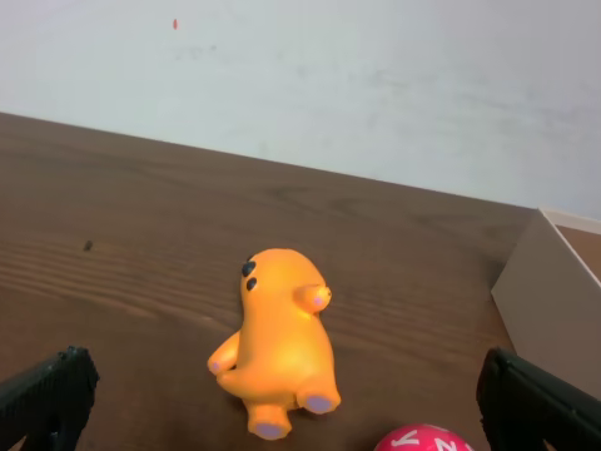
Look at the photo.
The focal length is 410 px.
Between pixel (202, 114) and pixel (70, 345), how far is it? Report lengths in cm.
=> 39.5 cm.
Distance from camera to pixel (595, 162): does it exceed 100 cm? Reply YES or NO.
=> NO.
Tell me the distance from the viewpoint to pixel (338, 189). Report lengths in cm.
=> 57.2 cm.
